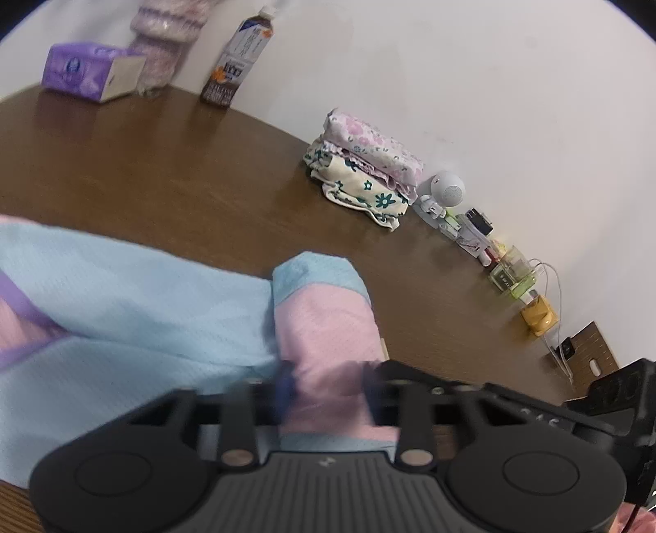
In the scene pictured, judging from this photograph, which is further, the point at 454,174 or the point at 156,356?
the point at 454,174

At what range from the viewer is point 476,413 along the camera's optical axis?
7.6 centimetres

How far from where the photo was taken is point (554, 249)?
876mm

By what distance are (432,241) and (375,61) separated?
39.4 cm

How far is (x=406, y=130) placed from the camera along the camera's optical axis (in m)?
0.58

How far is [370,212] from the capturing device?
44.7 centimetres

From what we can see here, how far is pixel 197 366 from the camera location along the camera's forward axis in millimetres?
145

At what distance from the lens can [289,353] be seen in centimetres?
16.5

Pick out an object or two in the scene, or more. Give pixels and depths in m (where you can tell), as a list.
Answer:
- wooden table [164, 172]: 0.246 m
- pink-and-blue mesh garment [324, 328]

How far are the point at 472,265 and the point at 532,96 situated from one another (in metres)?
0.48

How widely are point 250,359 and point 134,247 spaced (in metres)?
0.10

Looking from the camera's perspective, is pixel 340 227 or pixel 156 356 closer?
pixel 156 356

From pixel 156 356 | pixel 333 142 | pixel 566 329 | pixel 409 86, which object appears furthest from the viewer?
pixel 566 329

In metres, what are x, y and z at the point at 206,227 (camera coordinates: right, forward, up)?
(-0.101, 0.233, 0.057)

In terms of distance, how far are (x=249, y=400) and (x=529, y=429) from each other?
8.2 centimetres

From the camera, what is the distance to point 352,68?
476mm

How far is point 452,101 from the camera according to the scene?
53.2cm

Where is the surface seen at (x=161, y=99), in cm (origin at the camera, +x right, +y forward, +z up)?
(-26.6, 35.5, 31.6)
